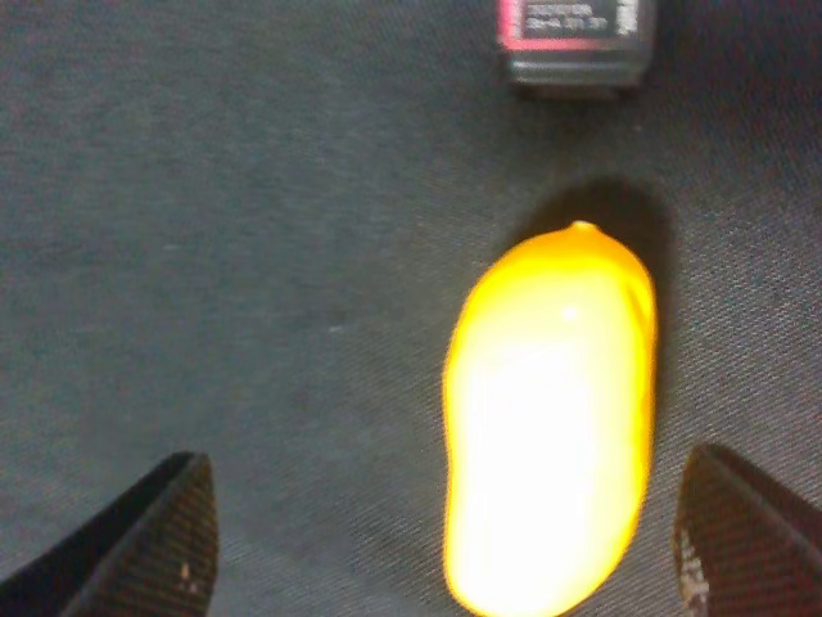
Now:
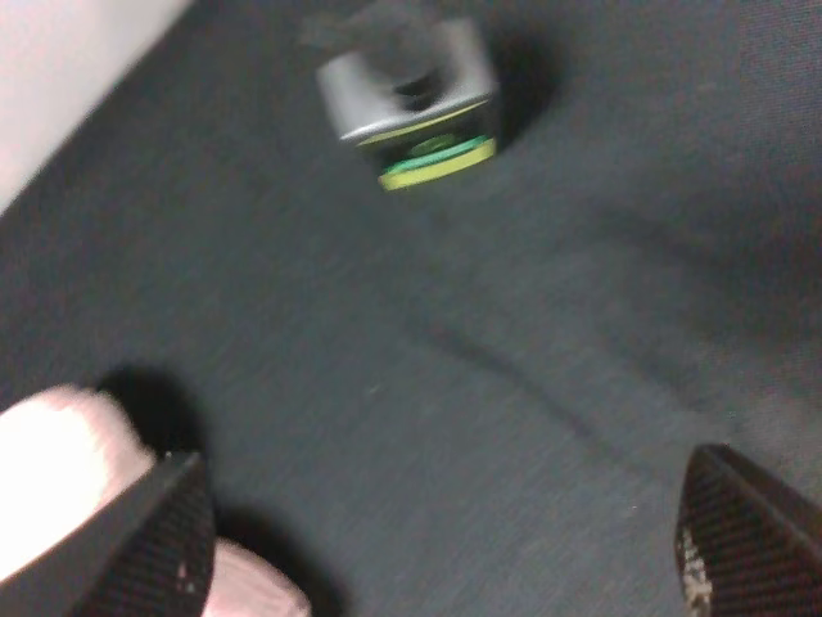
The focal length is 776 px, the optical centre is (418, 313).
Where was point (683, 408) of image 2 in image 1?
[229, 489]
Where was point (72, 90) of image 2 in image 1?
out of view
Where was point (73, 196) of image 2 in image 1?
out of view
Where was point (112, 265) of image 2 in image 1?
out of view
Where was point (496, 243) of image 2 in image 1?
out of view
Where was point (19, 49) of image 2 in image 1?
out of view
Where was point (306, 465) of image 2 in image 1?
out of view
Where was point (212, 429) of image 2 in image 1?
out of view
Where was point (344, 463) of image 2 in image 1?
out of view
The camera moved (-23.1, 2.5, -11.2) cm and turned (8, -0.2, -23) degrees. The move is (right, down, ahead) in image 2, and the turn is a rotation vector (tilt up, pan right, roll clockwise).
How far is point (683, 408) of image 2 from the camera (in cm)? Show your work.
Same point in image 1: (229, 489)
Lens distortion: small
Corrected for the turn = (229, 489) rotated by (-8, 0.2, 23) degrees = (148, 512)
Shift in x = 148 − 683 = -535 px
Pixels from centre = 148 − 418 = -270 px
Depth = (focal length × move right − pixels from centre × move ahead) / shift = (776 × (-23.1) − (-270) × (-11.2)) / (-535) = (-17925.6 − 3024) / (-535) = -20949.6 / (-535) = 39.2 cm
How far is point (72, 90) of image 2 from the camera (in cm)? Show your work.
Same point in image 1: out of view, so can't triangulate
Depth by eye ≈ 54.8 cm
